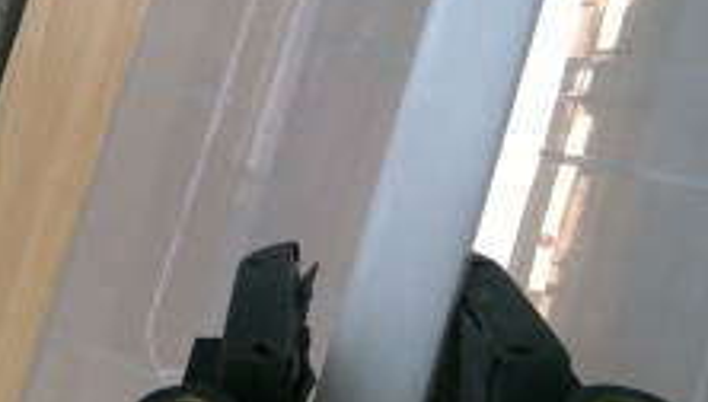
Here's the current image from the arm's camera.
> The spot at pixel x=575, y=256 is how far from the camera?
0.291 m
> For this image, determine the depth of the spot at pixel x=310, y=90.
0.359 m
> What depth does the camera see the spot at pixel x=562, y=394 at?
0.083 m
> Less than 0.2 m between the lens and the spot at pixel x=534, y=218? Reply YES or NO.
NO
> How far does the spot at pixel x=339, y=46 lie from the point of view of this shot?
0.358 m
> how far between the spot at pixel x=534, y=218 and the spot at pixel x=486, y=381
0.224 m
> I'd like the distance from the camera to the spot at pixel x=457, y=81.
0.096 m
